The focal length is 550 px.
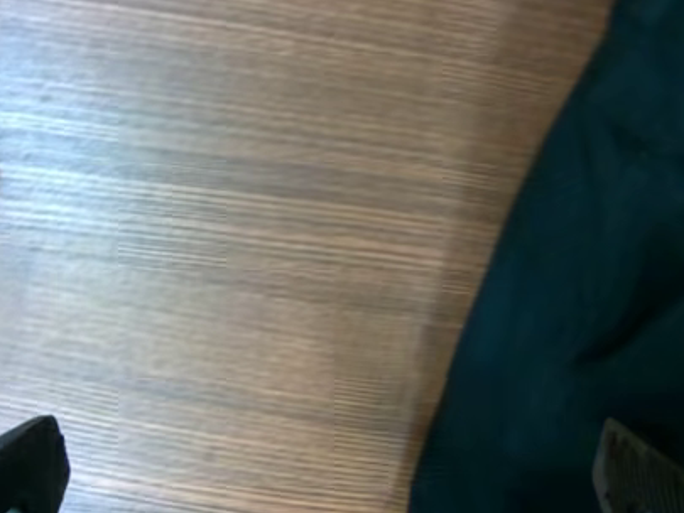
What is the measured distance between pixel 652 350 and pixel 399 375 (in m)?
0.111

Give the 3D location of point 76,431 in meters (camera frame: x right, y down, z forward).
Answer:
(-0.114, 0.075, 0.233)

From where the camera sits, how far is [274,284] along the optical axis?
0.233m

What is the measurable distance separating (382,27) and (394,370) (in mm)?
146

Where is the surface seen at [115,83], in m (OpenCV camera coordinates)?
(-0.093, -0.071, 0.222)

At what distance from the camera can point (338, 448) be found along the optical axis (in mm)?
241

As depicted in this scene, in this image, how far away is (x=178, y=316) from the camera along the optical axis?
23.2 centimetres

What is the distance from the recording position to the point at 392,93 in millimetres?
230

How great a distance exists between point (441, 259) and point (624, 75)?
0.359ft

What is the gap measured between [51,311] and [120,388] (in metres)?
0.044

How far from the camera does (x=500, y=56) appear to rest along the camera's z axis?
0.758 feet

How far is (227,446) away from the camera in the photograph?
0.238 metres

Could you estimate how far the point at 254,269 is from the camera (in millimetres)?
232

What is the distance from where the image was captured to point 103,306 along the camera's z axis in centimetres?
22.9

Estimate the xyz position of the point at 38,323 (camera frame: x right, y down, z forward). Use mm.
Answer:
(-128, 28, 228)

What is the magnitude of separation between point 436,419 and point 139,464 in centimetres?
13.1

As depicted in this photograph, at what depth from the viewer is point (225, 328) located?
234 millimetres
